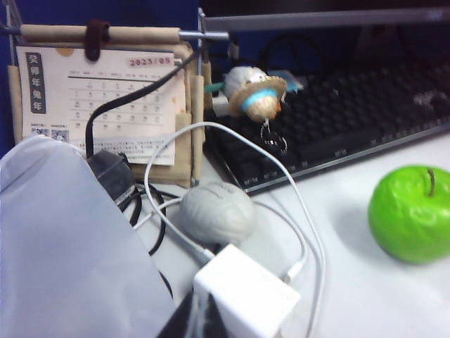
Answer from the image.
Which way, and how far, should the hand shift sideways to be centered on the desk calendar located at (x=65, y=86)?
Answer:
6.4 in left
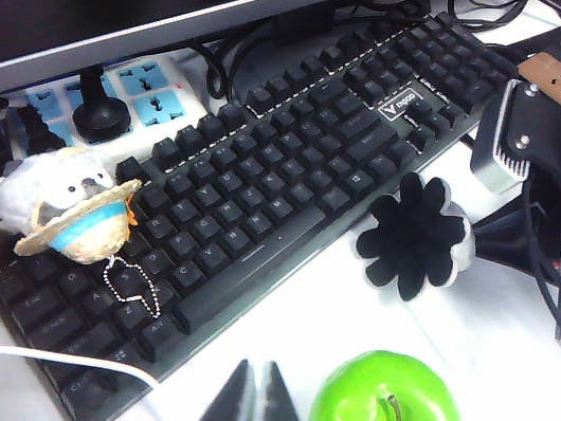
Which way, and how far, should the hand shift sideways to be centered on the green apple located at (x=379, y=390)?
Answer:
1.7 in right
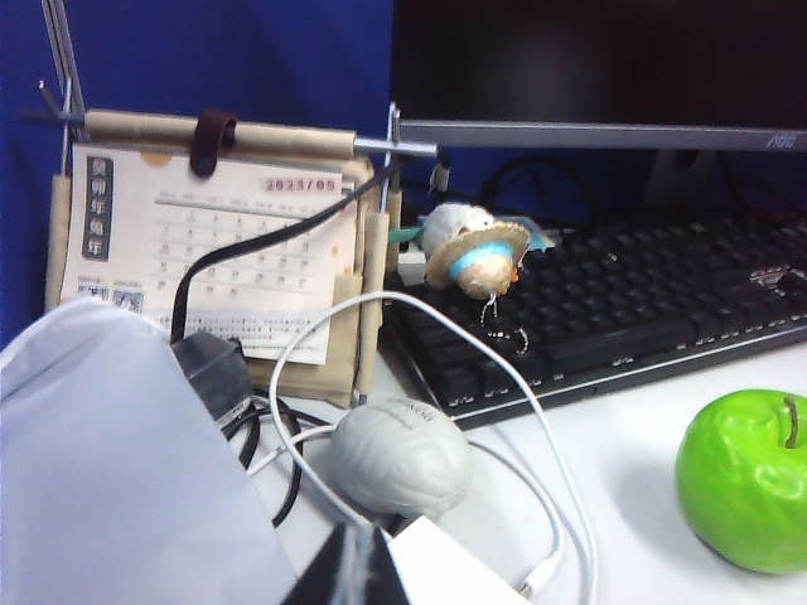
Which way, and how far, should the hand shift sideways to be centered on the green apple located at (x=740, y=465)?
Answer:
5.9 in right
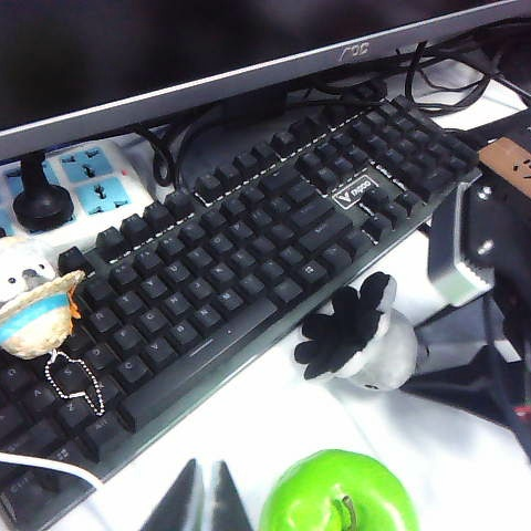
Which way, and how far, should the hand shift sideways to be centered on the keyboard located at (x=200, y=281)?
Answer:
1.2 in left
